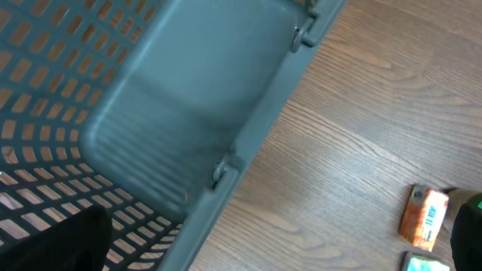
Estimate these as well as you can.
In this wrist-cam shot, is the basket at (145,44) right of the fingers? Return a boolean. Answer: False
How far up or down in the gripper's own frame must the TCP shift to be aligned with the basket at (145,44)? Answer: 3.5cm down
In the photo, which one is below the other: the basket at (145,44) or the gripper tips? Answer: The gripper tips
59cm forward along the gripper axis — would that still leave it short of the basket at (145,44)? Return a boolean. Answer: False
